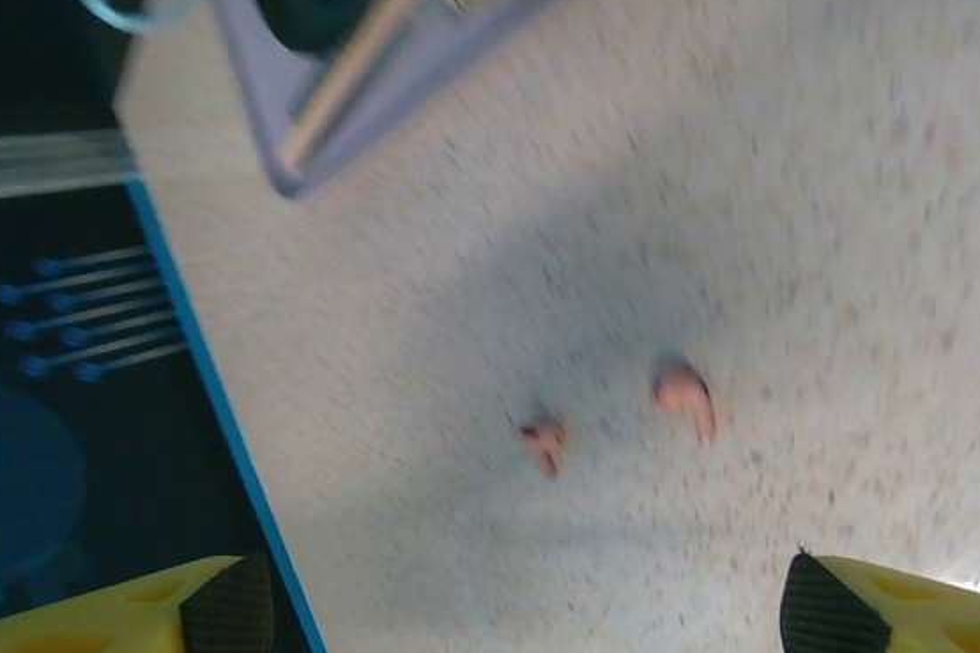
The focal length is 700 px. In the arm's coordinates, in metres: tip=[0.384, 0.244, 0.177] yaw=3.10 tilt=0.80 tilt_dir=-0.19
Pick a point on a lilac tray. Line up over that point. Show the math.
Lilac tray: at (273, 165)
Where the gripper would land: (926, 309)
Offset right in the image ≈ -0.394 m
Offset up in the image ≈ 0.014 m
Image right, in the arm's axes = (cos(yaw), sin(yaw)) = (cos(3.10), sin(3.10)) = (-0.999, 0.042)
Image up, in the arm's axes = (-sin(yaw), cos(yaw)) = (-0.042, -0.999)
Move = offset right × image right + offset up × image up = -0.394 × (-0.999, 0.042) + 0.014 × (-0.042, -0.999) = (0.393, -0.031) m
Target = tip + move = (0.384, 0.244) + (0.393, -0.031) = (0.777, 0.213) m
Distance to move = √(0.393² + (-0.031)²) = 0.394 m
Lined up before the move (within 0.02 m)? 0.394 ≥ 0.02, so no
